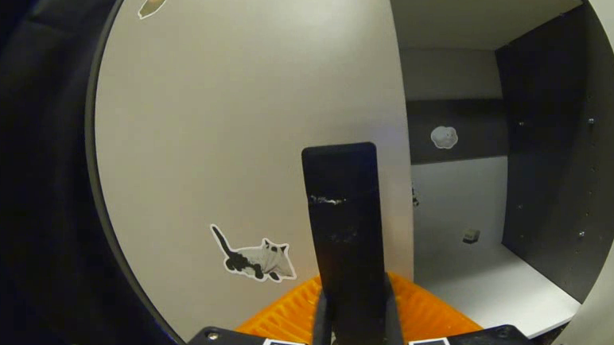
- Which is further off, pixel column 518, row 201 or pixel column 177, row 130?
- Pixel column 518, row 201.
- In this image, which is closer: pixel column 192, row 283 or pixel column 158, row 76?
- Pixel column 158, row 76.
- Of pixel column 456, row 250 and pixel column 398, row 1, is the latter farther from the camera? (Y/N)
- N.
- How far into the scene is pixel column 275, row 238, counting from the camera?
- Approx. 5.9 in.
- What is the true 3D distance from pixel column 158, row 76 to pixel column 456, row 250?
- Approx. 21.4 in.
